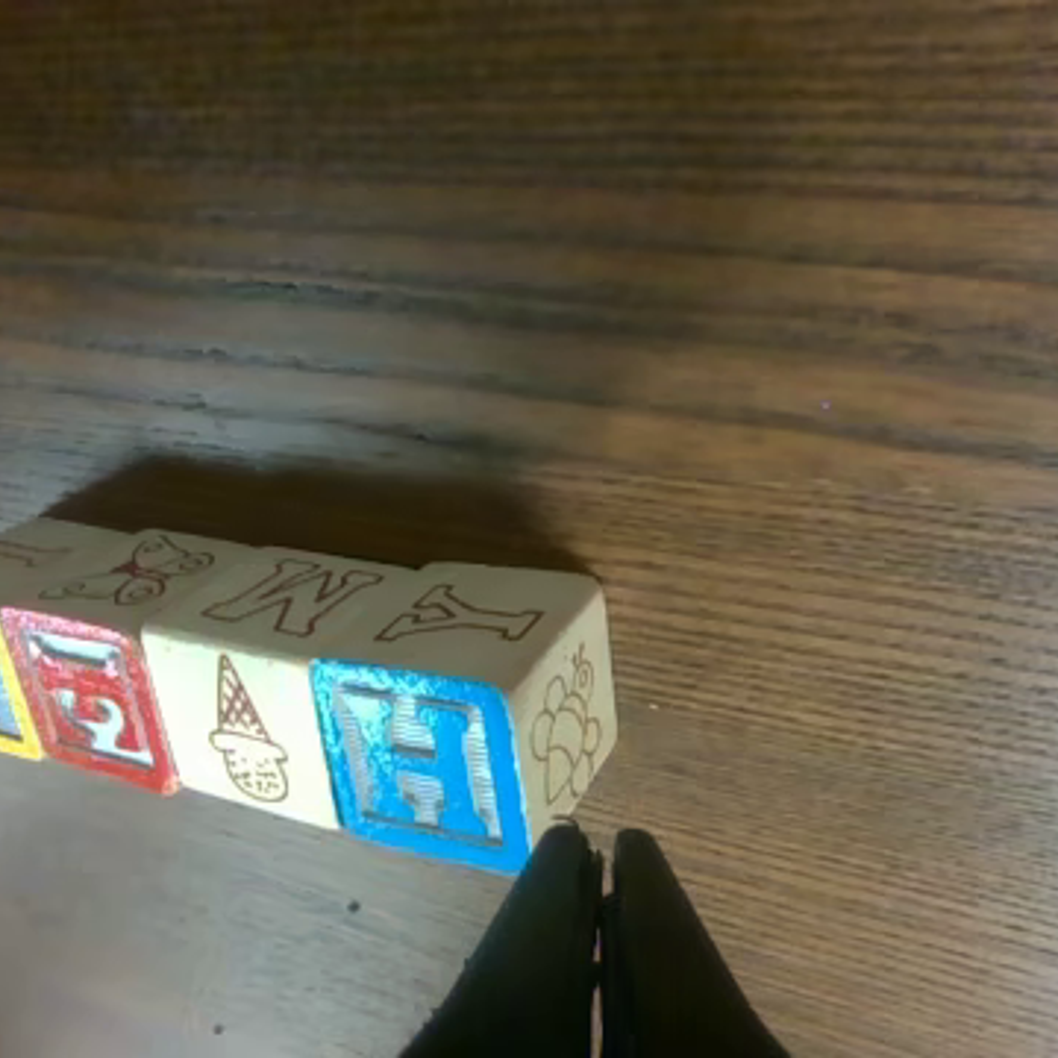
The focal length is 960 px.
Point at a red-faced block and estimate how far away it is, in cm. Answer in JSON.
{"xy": [69, 630], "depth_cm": 14.3}
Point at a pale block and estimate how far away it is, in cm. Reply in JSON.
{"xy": [233, 645], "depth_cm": 13.1}
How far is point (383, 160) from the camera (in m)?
0.13
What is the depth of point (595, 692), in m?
0.14
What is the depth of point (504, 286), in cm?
12.8
